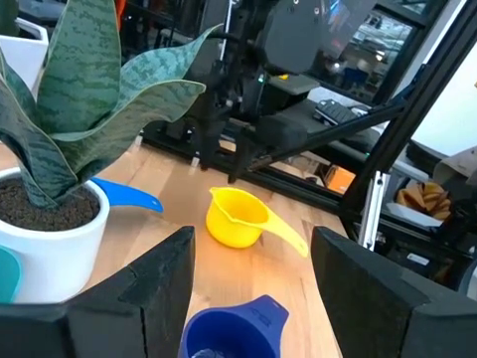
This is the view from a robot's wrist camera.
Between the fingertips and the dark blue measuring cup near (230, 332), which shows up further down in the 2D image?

The dark blue measuring cup near (230, 332).

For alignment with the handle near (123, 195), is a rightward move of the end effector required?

Nope.

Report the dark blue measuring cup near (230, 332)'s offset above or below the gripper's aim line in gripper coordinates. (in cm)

Down 15.4 cm.

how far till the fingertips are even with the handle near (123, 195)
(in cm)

24.7 cm.

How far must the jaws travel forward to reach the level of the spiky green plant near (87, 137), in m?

0.097 m.

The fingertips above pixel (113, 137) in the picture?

Nope.

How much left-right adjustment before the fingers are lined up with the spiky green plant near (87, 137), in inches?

Left 3.7 in.

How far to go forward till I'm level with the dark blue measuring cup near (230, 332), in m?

0.112 m.

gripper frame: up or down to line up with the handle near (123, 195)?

Down.

